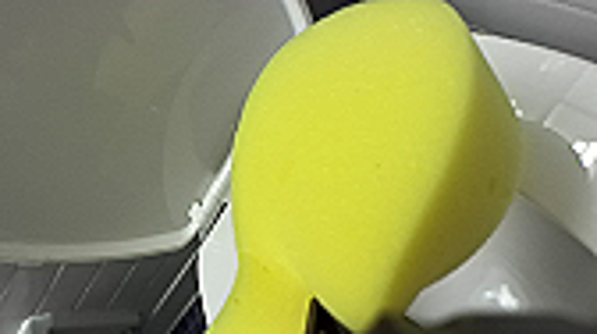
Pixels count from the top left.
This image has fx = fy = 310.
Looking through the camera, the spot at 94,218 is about 0.324 meters away.
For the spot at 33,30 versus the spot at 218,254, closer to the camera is the spot at 33,30.
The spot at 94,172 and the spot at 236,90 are 0.164 meters apart.
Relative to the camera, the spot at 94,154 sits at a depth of 0.302 meters.
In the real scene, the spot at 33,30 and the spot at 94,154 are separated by 0.113 meters, point to point.
